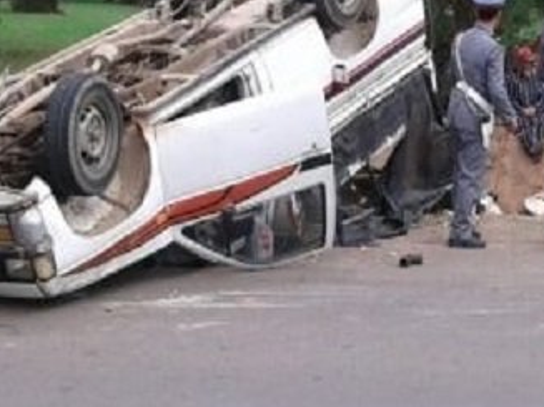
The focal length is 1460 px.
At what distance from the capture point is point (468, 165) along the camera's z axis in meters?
10.0

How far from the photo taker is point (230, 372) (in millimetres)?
6774

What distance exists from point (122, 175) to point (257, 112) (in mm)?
938

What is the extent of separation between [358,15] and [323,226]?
157 centimetres

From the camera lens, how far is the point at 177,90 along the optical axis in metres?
8.53

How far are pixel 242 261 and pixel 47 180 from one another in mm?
1590

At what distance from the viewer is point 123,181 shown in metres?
8.42

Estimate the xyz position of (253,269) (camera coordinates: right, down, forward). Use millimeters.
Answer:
(-111, 414, 9169)

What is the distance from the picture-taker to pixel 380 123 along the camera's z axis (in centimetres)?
1039

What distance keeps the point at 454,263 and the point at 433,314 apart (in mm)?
1566

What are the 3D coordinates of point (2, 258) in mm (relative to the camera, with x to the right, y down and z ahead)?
(-1389, 282, 7743)

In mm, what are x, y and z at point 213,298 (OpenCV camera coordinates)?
(-327, 538, 8392)

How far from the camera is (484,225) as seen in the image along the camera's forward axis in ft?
36.5

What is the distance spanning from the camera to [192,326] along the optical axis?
7692mm

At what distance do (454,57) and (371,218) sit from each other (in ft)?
4.28

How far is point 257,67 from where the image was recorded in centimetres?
893

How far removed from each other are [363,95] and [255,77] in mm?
1365

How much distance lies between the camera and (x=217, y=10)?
9887 millimetres
